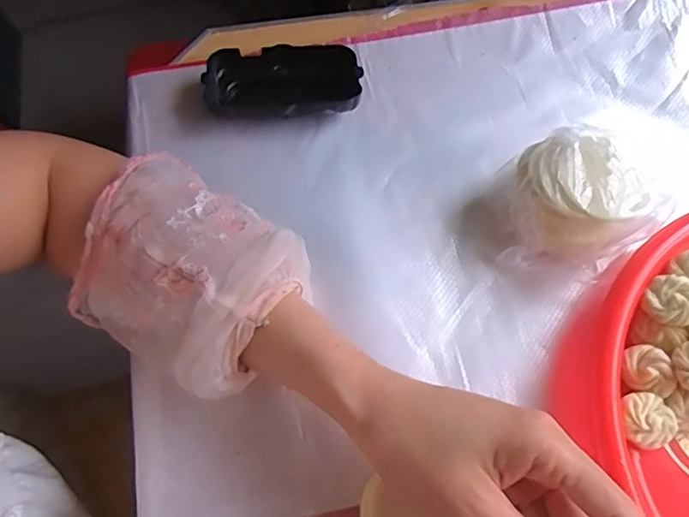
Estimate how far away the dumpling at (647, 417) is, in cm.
31.2
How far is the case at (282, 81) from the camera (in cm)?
39.2
